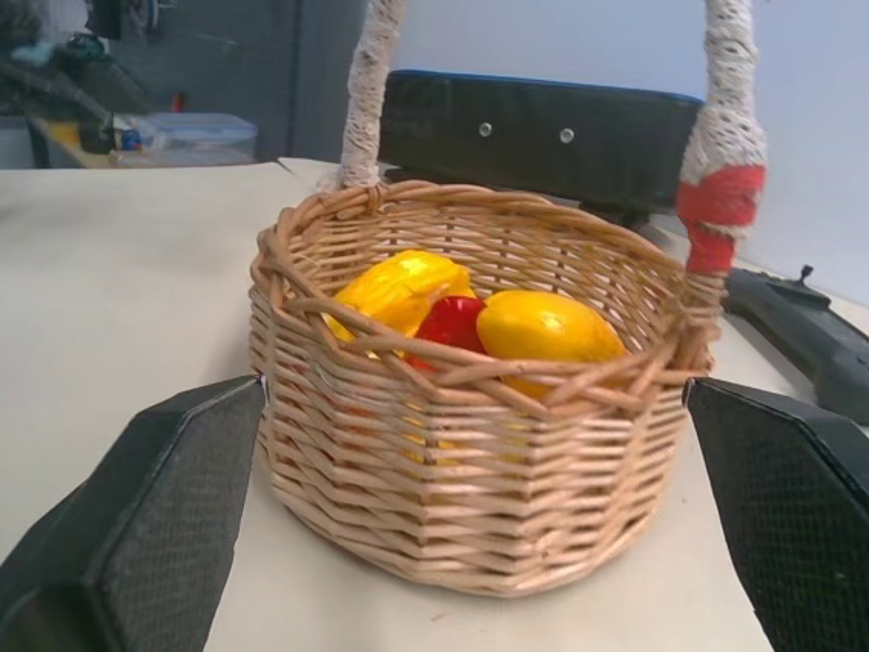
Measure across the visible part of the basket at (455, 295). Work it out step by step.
Actual span ≈ 16.2 cm
Endpoints: (251, 295), (720, 295)
Apparent span = 720 − 251 = 469 px
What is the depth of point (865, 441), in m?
0.07
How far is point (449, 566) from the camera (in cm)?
21.1
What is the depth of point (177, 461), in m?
0.07
